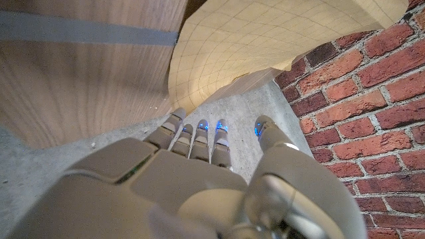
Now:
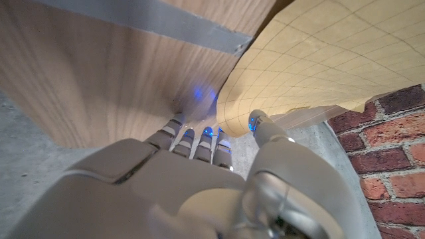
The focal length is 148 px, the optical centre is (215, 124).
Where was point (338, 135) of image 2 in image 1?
[282, 89]
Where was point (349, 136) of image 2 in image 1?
[289, 89]
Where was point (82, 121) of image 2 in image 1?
[54, 120]
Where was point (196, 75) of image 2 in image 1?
[148, 65]
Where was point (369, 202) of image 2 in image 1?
[305, 135]
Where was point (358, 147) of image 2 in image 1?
[296, 96]
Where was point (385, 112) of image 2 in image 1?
[310, 65]
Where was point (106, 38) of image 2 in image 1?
[72, 53]
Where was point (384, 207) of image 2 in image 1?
[313, 137]
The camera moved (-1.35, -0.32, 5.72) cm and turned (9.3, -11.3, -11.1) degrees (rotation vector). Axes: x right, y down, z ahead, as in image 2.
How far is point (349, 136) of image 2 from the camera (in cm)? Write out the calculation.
Match in image 1: (289, 89)
Lens distortion: small
Without the rotation = (289, 89) rotated by (-9.3, 11.3, 11.1) degrees = (332, 130)
Shift in x = 332 - 349 = -17 px
Pixels from centre = 332 - 215 = 117 px
Depth = (focal length × move right - pixels from centre × move ahead) / shift = (148 × (-1.35) - 117 × 5.72) / (-17) = (-199.8 - 669.24) / (-17) = -869.04 / (-17) = 51.1 cm
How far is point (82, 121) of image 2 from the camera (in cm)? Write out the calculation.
Match in image 1: (54, 120)
Lens distortion: small
Without the rotation = (54, 120) rotated by (-9.3, 11.3, 11.1) degrees = (109, 119)
Shift in x = 109 - 82 = 27 px
Pixels from centre = 109 - 215 = -106 px
Depth = (focal length × move right - pixels from centre × move ahead) / shift = (148 × (-1.35) - (-106) × 5.72) / 27 = (-199.8 - (-606.32)) / 27 = 406.52 / 27 = 15.1 cm
